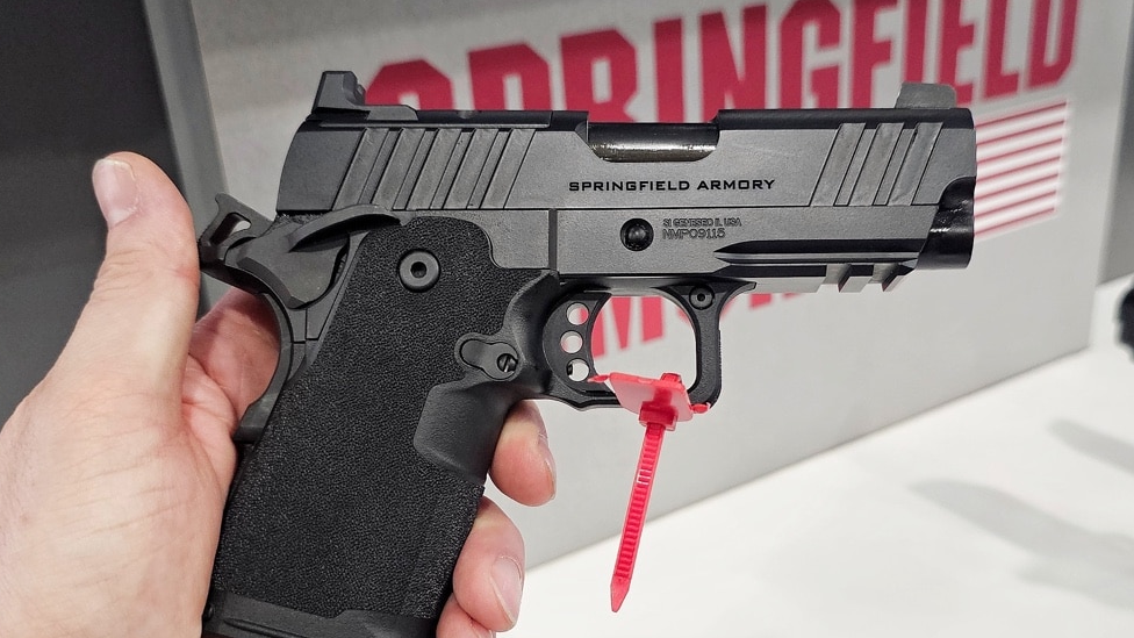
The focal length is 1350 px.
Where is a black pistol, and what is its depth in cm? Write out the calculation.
Pixel: (512, 313)
Edges: (225, 508), (935, 85)
Apparent span = sqrt((935 - 225)^2 + (508 - 85)^2) = 826 px
Actual span: about 19.9 cm
Distance = focal length * actual span / apparent span = 1350 * 19.9 / 826 = 32.5 cm
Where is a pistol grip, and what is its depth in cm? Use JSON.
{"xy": [374, 463], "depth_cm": 31.9}
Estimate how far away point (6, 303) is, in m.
0.46
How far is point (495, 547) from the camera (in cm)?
34.6
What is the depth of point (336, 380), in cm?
31.8
